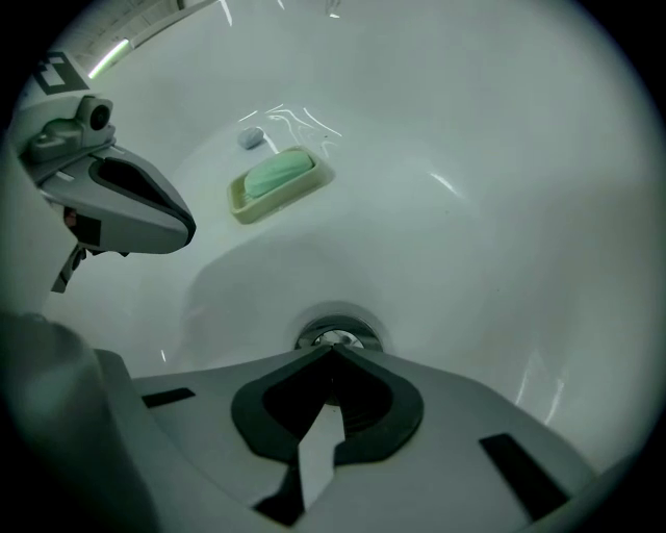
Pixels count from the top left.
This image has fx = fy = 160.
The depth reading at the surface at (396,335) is 10.0cm.
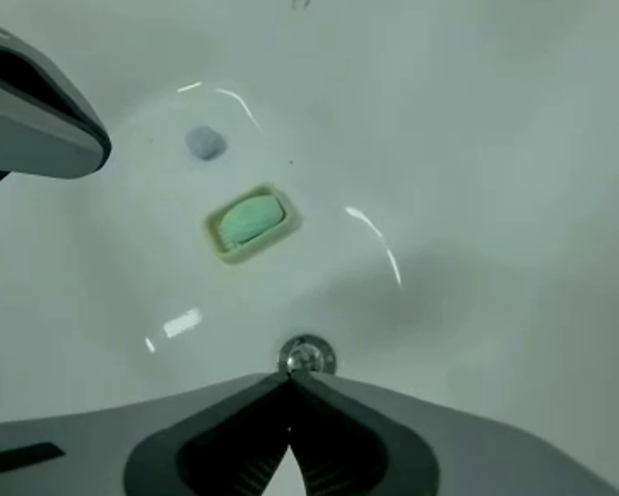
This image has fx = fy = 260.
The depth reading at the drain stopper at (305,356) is 29.1cm.
